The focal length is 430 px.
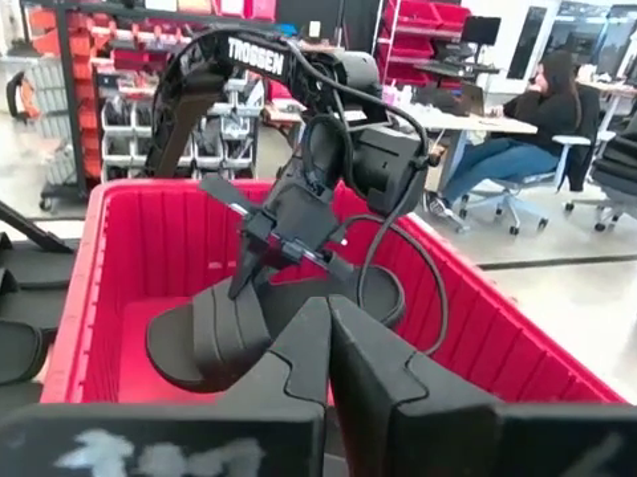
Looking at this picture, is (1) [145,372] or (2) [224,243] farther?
(2) [224,243]

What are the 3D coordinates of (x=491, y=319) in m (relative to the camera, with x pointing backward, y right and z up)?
(-0.457, 0.177, -0.084)

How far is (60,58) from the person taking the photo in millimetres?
2238

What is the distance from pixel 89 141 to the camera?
8.120ft

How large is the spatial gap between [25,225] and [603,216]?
13.538 feet

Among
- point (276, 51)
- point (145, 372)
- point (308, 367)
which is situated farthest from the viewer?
point (145, 372)

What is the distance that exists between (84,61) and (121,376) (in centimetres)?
225.4

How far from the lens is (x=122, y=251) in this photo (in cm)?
59.6

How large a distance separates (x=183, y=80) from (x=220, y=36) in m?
0.078

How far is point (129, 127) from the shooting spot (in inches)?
86.20

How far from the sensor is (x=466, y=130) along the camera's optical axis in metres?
3.004

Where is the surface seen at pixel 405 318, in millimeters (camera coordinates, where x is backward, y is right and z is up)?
(-615, 120, -113)

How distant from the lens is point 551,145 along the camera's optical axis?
3.106 m

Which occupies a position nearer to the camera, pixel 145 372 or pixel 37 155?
pixel 145 372

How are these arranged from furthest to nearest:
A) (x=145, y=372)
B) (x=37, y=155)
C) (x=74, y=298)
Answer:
(x=37, y=155)
(x=145, y=372)
(x=74, y=298)

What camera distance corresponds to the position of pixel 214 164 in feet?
7.806

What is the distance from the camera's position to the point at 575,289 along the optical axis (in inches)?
103.21

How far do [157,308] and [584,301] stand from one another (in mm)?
2553

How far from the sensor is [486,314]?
0.466 m

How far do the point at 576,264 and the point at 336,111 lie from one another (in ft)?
9.907

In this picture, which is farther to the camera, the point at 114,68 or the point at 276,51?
the point at 114,68

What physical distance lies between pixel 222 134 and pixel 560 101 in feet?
7.516

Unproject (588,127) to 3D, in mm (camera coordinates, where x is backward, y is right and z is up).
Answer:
(-3090, 1837, 758)
